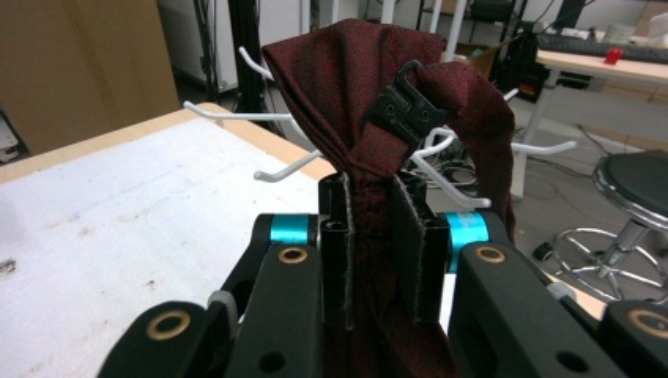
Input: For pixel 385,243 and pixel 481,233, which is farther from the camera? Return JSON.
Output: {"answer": "pixel 385,243"}
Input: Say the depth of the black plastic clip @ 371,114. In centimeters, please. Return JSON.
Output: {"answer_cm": 11.1}
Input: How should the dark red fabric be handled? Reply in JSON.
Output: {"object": "dark red fabric", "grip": "pinch a gathered section firmly but gently", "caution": "avoid snagging it on the white prongs"}
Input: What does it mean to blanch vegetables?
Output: Boil briefly, then chill in ice water
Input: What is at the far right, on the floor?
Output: It is a round stool with a dark seat and a shiny metal base.
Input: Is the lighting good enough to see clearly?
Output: Yes, bright indoor light
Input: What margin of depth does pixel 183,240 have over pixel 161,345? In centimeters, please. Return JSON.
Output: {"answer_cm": 34.6}
